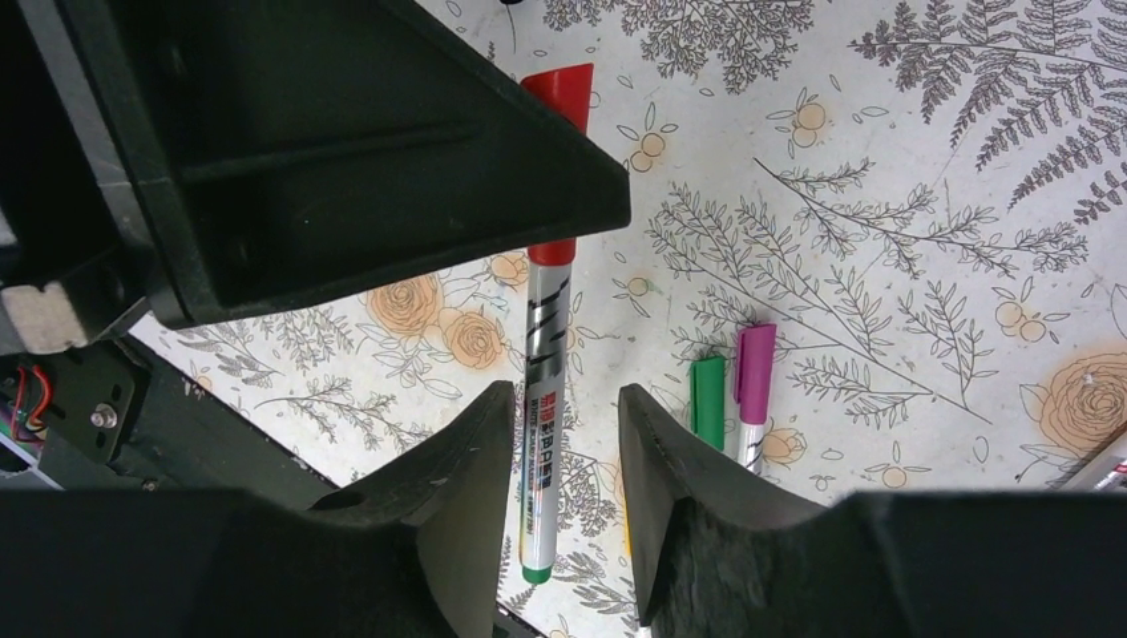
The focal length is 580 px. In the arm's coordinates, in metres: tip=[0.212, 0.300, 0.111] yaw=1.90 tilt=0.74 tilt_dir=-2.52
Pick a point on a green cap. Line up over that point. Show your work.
Green cap: at (706, 371)
Going straight down, the gripper lands at: (565, 396)
Offset right in the picture ≈ 0.033 m
Offset up in the picture ≈ -0.015 m, after correcting for the viewing angle (in raw pixels, the point is above the landing spot)
Picture right, in the arm's axes = (cos(yaw), sin(yaw)) = (cos(1.90), sin(1.90)) = (-0.323, 0.946)
Picture up, in the arm's axes = (-sin(yaw), cos(yaw)) = (-0.946, -0.323)
Move = offset right × picture right + offset up × picture up = 0.033 × (-0.323, 0.946) + (-0.015) × (-0.946, -0.323) = (0.004, 0.036) m
New position = tip + move = (0.212, 0.300) + (0.004, 0.036) = (0.216, 0.336) m
Length of the move = √(0.004² + 0.036²) = 0.036 m
Lined up before moving (within 0.02 m)? 0.036 ≥ 0.02, so no
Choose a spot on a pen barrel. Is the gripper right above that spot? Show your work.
Pen barrel: at (549, 278)
Going straight down, the gripper lands at: (565, 396)
Offset right in the picture ≈ 0.000 m
Offset up in the picture ≈ 0.032 m
Picture right, in the arm's axes = (cos(yaw), sin(yaw)) = (cos(1.90), sin(1.90)) = (-0.323, 0.946)
Picture up, in the arm's axes = (-sin(yaw), cos(yaw)) = (-0.946, -0.323)
Move = offset right × picture right + offset up × picture up = 0.000 × (-0.323, 0.946) + 0.032 × (-0.946, -0.323) = (-0.030, -0.010) m
New position = tip + move = (0.212, 0.300) + (-0.030, -0.010) = (0.182, 0.290) m
Length of the move = √((-0.030)² + (-0.010)²) = 0.032 m
Lined up (within 0.02 m)? 0.032 ≥ 0.02, so no
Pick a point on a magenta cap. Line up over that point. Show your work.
Magenta cap: at (756, 338)
Going straight down, the gripper lands at: (565, 396)
Offset right in the picture ≈ 0.052 m
Offset up in the picture ≈ -0.001 m
Picture right, in the arm's axes = (cos(yaw), sin(yaw)) = (cos(1.90), sin(1.90)) = (-0.323, 0.946)
Picture up, in the arm's axes = (-sin(yaw), cos(yaw)) = (-0.946, -0.323)
Move = offset right × picture right + offset up × picture up = 0.052 × (-0.323, 0.946) + (-0.001) × (-0.946, -0.323) = (-0.016, 0.050) m
New position = tip + move = (0.212, 0.300) + (-0.016, 0.050) = (0.196, 0.350) m
Length of the move = √((-0.016)² + 0.050²) = 0.052 m
Lined up before moving (within 0.02 m)? 0.052 ≥ 0.02, so no
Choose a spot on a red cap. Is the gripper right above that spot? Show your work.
Red cap: at (561, 87)
Going straight down, the gripper lands at: (565, 396)
Offset right in the picture ≈ 0.006 m
Offset up in the picture ≈ 0.071 m
Picture right, in the arm's axes = (cos(yaw), sin(yaw)) = (cos(1.90), sin(1.90)) = (-0.323, 0.946)
Picture up, in the arm's axes = (-sin(yaw), cos(yaw)) = (-0.946, -0.323)
Move = offset right × picture right + offset up × picture up = 0.006 × (-0.323, 0.946) + 0.071 × (-0.946, -0.323) = (-0.069, -0.017) m
New position = tip + move = (0.212, 0.300) + (-0.069, -0.017) = (0.143, 0.283) m
Length of the move = √((-0.069)² + (-0.017)²) = 0.071 m
Lined up (within 0.02 m)? 0.071 ≥ 0.02, so no
